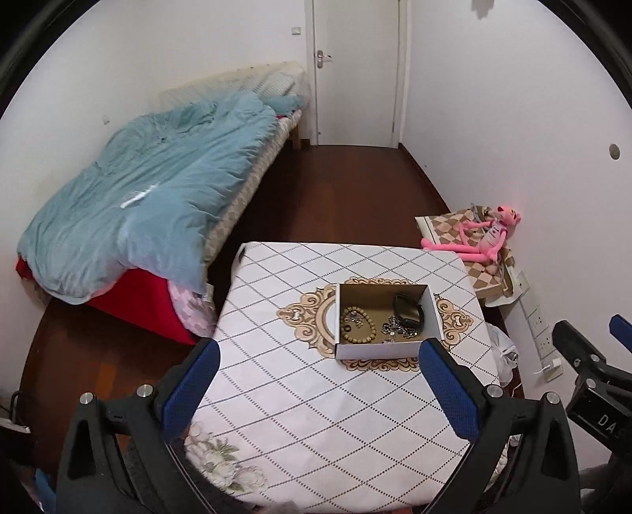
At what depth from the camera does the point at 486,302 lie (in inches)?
29.49

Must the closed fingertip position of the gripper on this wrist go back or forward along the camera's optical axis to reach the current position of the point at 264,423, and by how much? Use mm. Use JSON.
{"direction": "forward", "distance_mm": 196}

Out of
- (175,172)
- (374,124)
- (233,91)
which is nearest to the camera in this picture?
(175,172)

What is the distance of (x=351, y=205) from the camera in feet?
4.975

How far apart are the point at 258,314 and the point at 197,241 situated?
23.2 centimetres

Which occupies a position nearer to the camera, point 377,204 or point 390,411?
point 390,411

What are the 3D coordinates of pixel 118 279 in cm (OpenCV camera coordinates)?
(-53.5, 3.1, 48.7)

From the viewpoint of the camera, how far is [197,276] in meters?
0.516

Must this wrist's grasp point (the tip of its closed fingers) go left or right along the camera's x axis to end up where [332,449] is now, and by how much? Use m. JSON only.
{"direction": "right", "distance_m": 0.023}

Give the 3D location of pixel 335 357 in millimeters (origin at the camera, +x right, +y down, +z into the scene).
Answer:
(31, 155, 402)

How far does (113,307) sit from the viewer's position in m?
0.650

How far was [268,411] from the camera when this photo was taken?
341 millimetres

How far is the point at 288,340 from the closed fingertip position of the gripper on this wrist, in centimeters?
32.2

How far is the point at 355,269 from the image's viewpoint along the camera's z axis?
54.8cm

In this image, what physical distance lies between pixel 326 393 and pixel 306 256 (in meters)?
0.323

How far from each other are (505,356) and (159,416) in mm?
939

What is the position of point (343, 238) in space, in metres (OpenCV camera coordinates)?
(0.139, -0.160, 1.296)

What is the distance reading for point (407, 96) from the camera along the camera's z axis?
1804mm

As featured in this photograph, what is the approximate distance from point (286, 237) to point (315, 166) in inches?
37.79

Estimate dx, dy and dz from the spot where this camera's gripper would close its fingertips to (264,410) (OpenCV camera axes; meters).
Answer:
(-0.087, 0.198, 0.212)

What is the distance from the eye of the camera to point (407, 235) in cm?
131.9

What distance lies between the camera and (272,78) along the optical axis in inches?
64.95

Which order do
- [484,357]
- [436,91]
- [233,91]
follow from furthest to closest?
[233,91] > [436,91] > [484,357]

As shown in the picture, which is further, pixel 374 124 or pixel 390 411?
pixel 374 124

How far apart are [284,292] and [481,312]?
44.5cm

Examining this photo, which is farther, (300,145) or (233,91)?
(300,145)

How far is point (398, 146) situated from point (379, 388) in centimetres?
252.9
